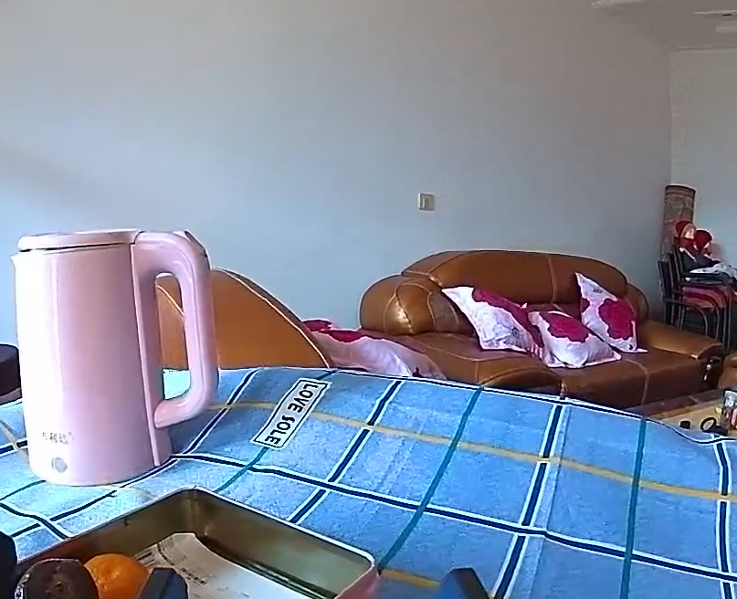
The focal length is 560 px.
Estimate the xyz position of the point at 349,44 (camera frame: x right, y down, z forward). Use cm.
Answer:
(-6.4, -130.5, 263.5)

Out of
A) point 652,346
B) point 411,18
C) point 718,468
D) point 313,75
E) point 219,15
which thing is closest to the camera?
point 718,468

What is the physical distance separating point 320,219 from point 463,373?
1.045 m

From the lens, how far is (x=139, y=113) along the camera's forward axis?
7.134 ft

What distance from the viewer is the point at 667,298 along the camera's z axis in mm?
3677

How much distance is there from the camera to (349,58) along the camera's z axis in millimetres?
2645

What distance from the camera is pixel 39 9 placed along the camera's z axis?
1886 millimetres

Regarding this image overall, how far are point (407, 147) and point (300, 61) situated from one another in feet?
2.312

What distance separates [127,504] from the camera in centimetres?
37.6

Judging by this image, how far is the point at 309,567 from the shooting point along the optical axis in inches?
11.33

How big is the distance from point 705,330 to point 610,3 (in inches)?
94.21

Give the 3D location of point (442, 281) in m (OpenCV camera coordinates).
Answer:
(0.356, -0.092, 2.708)

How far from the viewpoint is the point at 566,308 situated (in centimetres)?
300.9

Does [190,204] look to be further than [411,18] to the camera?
No

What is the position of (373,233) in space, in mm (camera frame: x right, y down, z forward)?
(30, -332, 2795)

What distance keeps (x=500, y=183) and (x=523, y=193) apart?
0.636 ft

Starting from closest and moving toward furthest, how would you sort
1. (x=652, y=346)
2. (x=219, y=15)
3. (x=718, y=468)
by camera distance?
(x=718, y=468), (x=219, y=15), (x=652, y=346)

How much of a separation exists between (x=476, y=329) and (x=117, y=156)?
5.524 ft

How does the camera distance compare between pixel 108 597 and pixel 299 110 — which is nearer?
pixel 108 597

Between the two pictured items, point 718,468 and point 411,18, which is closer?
point 718,468

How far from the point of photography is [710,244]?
368.4 centimetres

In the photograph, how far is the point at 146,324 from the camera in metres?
0.450

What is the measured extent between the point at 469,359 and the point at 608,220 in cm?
223.0
